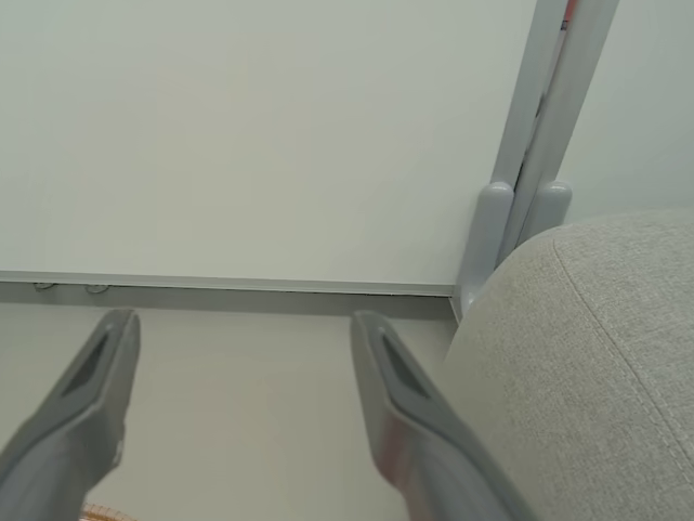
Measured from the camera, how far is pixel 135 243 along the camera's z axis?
705 mm

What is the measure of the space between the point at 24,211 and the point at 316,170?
0.404 metres

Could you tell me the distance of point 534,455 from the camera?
340 millimetres

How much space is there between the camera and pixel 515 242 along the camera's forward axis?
29.23 inches

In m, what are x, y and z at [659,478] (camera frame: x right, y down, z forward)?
(0.142, 0.101, 0.275)

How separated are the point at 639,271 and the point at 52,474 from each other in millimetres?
376

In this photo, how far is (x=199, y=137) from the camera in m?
0.631

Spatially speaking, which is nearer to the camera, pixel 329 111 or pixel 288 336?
pixel 329 111

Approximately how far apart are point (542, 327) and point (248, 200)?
414mm

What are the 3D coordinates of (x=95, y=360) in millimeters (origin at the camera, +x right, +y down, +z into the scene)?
(-44, 18, 87)

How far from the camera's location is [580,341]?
0.351 m

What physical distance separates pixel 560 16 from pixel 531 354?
400 mm

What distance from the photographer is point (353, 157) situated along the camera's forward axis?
667 mm

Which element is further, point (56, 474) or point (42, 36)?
point (42, 36)

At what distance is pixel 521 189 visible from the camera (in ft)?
2.335

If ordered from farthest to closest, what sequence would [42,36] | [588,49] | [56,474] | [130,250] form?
[130,250] → [588,49] → [42,36] → [56,474]

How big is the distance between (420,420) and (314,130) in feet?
1.927

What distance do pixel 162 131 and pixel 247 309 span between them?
0.312 m

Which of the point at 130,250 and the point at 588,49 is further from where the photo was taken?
the point at 130,250

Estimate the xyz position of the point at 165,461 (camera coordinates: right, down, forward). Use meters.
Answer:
(-0.208, 0.235, 0.581)

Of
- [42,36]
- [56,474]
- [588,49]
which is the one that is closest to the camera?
[56,474]

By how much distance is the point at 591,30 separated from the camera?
24.32 inches

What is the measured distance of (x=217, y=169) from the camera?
0.656 metres
